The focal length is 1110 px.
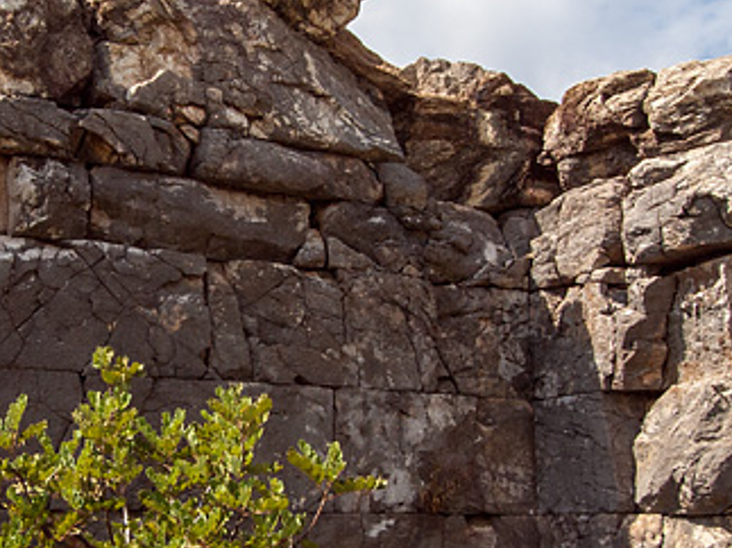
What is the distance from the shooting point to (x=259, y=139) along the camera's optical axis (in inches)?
230

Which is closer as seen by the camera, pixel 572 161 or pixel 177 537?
pixel 177 537

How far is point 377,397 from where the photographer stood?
5.92 m

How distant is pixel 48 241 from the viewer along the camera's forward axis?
201 inches

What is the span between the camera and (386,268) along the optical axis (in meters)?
6.16

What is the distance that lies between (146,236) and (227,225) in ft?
1.46

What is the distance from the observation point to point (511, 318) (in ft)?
21.6

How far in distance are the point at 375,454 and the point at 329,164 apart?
5.19 ft

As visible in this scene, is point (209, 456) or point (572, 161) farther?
point (572, 161)

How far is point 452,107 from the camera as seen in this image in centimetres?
679

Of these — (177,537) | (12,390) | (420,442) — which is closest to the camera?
(177,537)

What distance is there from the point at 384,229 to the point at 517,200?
3.56 feet

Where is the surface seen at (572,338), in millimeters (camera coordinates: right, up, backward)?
(1131, -366, -6426)

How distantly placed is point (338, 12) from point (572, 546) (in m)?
3.24

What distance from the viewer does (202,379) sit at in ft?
17.7

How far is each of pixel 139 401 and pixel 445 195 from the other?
97.4 inches

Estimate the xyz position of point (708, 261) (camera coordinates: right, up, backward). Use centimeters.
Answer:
(173, 6, -603)

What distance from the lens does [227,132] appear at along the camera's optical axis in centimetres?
575

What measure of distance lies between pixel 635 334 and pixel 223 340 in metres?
2.22

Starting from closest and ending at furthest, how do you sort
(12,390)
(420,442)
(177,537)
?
(177,537) < (12,390) < (420,442)

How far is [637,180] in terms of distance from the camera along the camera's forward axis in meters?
6.37

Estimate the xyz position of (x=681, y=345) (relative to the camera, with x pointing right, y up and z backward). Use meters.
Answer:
(1.62, -0.38, -6.08)
